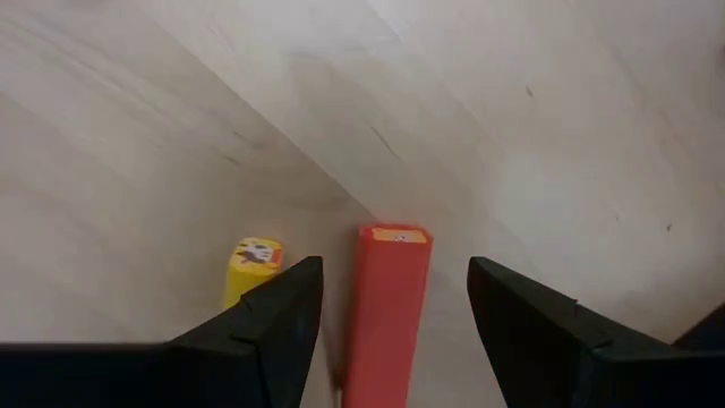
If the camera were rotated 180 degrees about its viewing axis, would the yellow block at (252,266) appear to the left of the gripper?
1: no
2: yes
1
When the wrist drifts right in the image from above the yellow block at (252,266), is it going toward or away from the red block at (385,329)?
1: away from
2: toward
2
